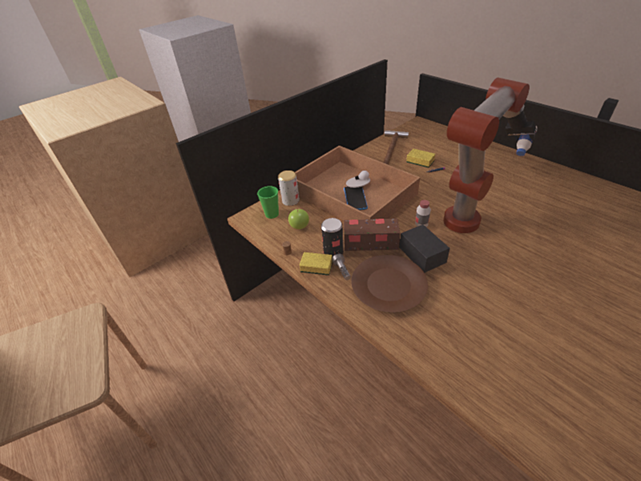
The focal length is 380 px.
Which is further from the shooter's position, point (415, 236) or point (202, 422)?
point (202, 422)

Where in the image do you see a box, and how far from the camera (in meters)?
(371, 234), 1.184 meters

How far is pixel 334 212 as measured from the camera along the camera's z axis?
136.5 centimetres

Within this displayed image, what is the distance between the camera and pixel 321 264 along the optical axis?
1155mm

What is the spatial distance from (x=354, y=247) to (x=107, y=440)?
4.221 ft

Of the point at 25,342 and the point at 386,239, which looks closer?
the point at 386,239

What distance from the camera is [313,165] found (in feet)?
5.019

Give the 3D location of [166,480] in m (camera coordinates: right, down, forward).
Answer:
(-0.575, 0.895, 1.400)

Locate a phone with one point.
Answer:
[356,197]

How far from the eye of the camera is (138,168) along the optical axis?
1.924 m

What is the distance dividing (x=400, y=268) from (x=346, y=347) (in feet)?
2.443

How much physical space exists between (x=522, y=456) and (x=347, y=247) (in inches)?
27.61

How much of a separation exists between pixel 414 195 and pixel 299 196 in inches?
17.47

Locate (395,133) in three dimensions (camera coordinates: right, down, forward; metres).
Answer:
(0.351, -0.501, 1.759)

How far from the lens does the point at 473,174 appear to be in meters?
1.111

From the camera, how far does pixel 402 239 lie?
1190mm

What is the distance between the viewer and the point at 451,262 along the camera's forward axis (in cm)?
116.8

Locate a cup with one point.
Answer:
(269, 203)

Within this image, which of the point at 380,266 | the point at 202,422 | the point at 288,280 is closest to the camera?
the point at 380,266

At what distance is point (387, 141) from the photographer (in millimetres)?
1759
